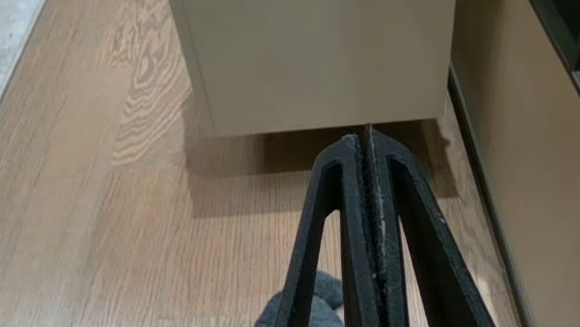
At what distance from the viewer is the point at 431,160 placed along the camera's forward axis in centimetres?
106.9

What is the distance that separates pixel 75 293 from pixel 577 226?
2.300 feet

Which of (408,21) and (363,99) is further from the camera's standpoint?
(363,99)

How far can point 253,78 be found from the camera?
0.900m

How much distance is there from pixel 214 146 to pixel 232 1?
14.54 inches

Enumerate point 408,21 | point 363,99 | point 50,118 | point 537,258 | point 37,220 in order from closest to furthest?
point 537,258
point 408,21
point 363,99
point 37,220
point 50,118

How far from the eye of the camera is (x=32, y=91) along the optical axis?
128.4 centimetres

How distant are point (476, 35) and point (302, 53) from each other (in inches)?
11.10

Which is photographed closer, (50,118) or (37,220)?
(37,220)

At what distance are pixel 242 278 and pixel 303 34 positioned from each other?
36.4cm

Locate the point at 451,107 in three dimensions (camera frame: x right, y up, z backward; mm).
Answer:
(296, 105, -1143)

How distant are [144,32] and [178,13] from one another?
61.9cm

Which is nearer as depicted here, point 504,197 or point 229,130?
point 504,197

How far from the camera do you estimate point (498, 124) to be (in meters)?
0.861

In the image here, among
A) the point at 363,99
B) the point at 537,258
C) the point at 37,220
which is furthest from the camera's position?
the point at 37,220

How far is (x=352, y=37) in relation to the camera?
857mm

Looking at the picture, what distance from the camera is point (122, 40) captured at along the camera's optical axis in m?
1.385

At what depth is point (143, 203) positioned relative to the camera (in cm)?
104.4

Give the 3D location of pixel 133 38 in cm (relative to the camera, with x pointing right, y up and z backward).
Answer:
(-35.1, 27.9, -138.7)

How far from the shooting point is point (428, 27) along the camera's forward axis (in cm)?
85.2

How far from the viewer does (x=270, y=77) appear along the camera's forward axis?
0.899 meters

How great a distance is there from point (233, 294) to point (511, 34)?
522 millimetres

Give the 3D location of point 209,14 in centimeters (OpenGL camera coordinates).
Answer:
(-10.8, 19.6, -82.1)
